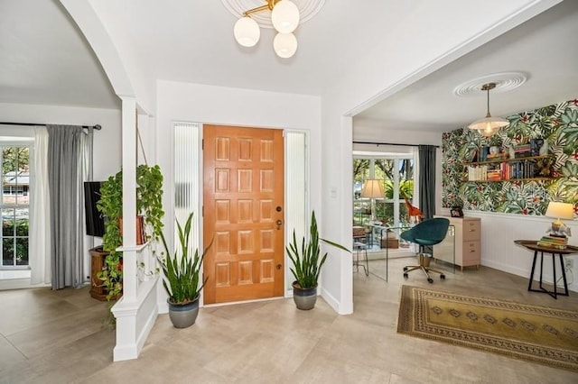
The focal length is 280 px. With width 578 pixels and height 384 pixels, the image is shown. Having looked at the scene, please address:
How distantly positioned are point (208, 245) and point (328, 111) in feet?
6.83

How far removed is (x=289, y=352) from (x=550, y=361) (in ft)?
6.60

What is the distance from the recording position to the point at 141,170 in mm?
2439

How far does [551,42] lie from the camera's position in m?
2.26

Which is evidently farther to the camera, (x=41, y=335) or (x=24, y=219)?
(x=24, y=219)

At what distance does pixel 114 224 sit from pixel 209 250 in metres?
1.06

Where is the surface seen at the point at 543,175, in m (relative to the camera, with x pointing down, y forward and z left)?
(-0.24, 3.94, -3.59)

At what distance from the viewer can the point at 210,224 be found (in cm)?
317

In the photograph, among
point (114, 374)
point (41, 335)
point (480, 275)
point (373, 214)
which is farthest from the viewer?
point (373, 214)

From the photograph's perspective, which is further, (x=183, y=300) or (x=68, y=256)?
(x=68, y=256)

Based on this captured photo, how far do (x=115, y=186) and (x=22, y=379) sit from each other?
59.5 inches

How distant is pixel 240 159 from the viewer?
326 cm

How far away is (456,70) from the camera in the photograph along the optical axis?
9.14 ft

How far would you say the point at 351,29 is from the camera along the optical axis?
2.08 m

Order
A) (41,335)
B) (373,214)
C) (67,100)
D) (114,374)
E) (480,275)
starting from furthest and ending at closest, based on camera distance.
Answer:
(373,214)
(480,275)
(67,100)
(41,335)
(114,374)

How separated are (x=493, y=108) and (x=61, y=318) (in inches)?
237

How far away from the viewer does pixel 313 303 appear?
3.06 meters

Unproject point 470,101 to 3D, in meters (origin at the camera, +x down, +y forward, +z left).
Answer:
(-1.20, 3.69, -2.39)

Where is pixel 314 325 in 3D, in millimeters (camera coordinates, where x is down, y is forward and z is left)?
(1303, 2709, -250)

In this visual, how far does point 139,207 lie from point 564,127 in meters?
5.29

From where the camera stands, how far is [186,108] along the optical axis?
3049 mm

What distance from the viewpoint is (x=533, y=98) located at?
3584mm
